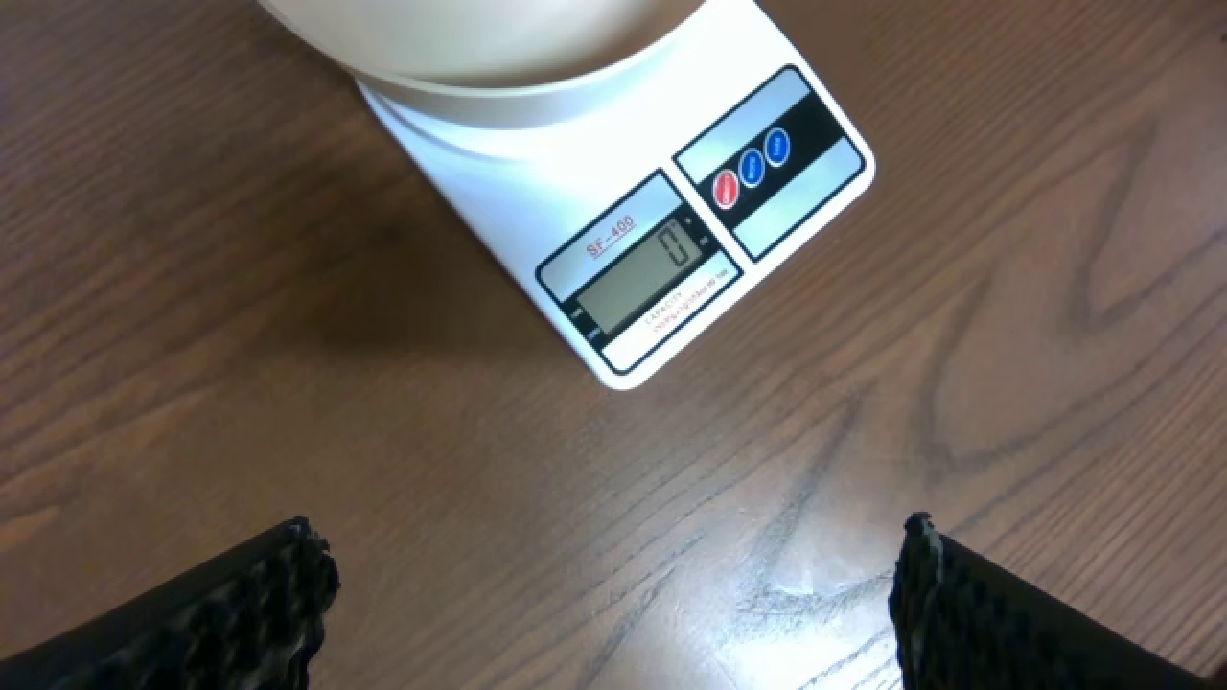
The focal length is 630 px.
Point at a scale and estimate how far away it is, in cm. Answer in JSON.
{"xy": [641, 207], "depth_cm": 25.2}
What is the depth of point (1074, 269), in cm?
28.4
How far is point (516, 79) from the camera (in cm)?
22.6
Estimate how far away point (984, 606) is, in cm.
7.9
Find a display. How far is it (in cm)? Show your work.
Position in the image: (666, 252)
Edges: (591, 318), (687, 236)
Size in the image = √((687 - 591)² + (318 - 236)²) = 126 px
Physical size ≈ 5.2 cm
Distance = focal length × physical size / size in the image = 630 × 5.2 / 126 = 26.0 cm
